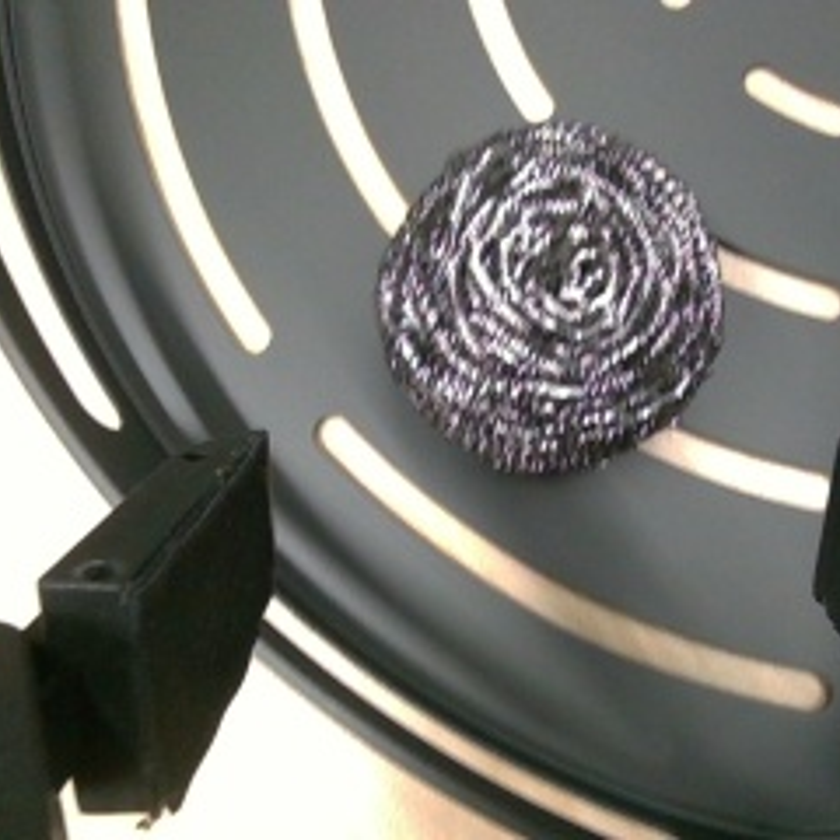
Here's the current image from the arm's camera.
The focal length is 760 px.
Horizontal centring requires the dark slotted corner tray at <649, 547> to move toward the left.
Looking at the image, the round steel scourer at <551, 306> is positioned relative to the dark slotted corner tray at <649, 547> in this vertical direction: up.
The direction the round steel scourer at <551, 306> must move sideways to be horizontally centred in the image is left.
